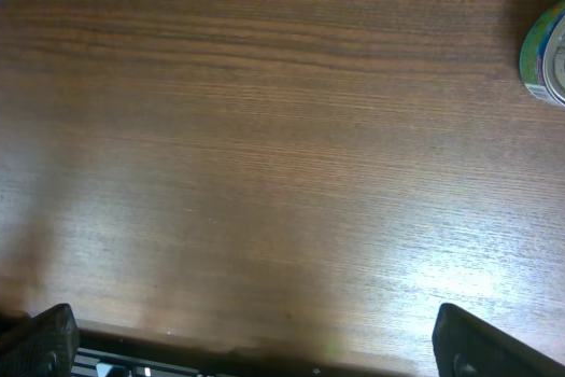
[request] How far ahead of your fingertips is the tin can at column 563, row 50, counting only the way the gripper faces?
Options: 15.9 centimetres | 32.5 centimetres
[reply] 15.9 centimetres
[request] Where do I need to move, side to side and up and down, to be pointing at the tin can at column 563, row 50?
Options: left 18.6 centimetres and up 6.3 centimetres | right 18.6 centimetres and up 6.3 centimetres | left 18.6 centimetres and down 6.3 centimetres | right 18.6 centimetres and down 6.3 centimetres
[reply] right 18.6 centimetres and up 6.3 centimetres
